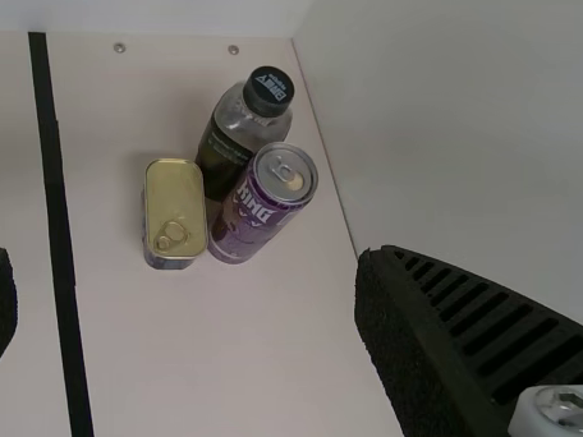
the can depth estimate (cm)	45.7
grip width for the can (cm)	5.2
